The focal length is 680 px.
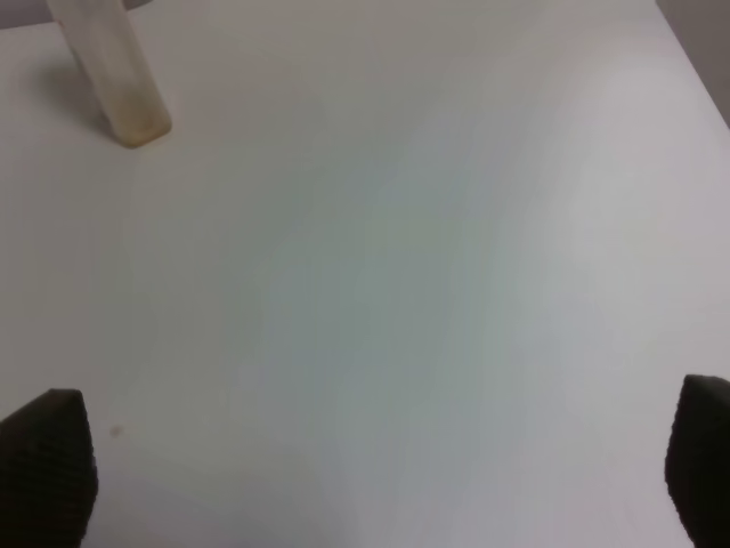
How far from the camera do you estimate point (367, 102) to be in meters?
0.51

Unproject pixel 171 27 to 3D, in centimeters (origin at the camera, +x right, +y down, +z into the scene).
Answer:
(-16.3, -21.4, 59.3)

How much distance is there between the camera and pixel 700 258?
403 millimetres

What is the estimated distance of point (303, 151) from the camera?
48.5 cm

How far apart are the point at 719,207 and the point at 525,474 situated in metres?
0.22

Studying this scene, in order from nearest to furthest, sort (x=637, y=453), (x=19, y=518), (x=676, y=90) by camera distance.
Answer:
1. (x=19, y=518)
2. (x=637, y=453)
3. (x=676, y=90)

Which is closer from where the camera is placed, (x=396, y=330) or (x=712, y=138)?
(x=396, y=330)

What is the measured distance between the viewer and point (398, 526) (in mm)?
323

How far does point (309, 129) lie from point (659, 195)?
0.789 feet

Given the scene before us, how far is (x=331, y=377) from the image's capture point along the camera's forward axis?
0.37 metres

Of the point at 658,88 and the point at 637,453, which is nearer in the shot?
the point at 637,453

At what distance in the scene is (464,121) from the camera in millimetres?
492

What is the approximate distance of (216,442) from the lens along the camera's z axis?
14.00 inches

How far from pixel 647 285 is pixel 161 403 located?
27.9 cm

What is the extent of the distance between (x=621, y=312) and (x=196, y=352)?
0.24 metres

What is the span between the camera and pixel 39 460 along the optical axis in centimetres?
10.0

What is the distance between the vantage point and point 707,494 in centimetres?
11.1

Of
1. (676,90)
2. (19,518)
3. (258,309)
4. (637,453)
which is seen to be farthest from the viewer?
(676,90)

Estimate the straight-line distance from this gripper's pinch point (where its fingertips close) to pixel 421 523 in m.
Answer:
0.22

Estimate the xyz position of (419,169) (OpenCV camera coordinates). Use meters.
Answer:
(0.038, -0.074, 0.465)

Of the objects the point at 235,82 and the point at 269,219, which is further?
the point at 235,82

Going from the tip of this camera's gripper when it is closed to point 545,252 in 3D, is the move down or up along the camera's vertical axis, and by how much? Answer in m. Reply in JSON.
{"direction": "up", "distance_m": 0.046}

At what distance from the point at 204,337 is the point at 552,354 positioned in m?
0.20

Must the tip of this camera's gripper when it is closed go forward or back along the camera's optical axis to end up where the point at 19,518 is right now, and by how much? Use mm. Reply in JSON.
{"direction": "back", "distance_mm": 25}

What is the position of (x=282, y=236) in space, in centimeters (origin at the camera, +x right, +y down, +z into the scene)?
(-5.1, -2.7, 43.8)

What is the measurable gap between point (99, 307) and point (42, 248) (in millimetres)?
70

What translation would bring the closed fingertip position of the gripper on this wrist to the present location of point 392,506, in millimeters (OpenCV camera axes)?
(10, 78, 209)
